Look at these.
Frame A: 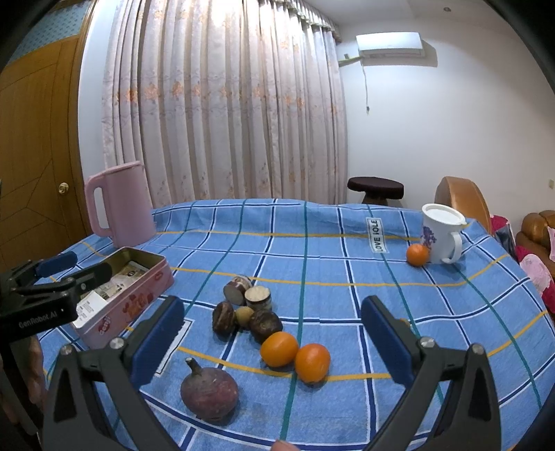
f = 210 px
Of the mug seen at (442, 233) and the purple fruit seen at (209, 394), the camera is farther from the mug.
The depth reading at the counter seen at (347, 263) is thirty-six centimetres.
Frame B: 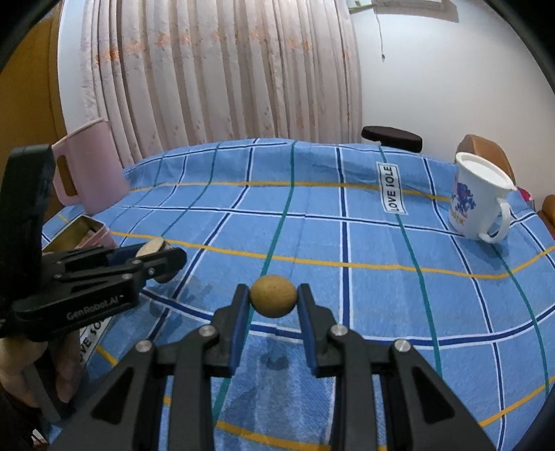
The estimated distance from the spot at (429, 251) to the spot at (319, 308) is eighteen centimetres.
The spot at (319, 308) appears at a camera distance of nine centimetres.
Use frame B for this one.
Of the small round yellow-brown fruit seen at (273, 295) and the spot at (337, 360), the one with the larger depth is the small round yellow-brown fruit seen at (273, 295).
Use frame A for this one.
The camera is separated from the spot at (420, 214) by forty-two centimetres.
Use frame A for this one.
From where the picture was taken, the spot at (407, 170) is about two hundred three centimetres away.
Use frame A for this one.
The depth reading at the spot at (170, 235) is fifty-two centimetres.
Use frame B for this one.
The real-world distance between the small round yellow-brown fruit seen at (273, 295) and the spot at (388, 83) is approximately two hundred sixty-one centimetres.
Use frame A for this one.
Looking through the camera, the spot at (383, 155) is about two hundred sixteen centimetres away.
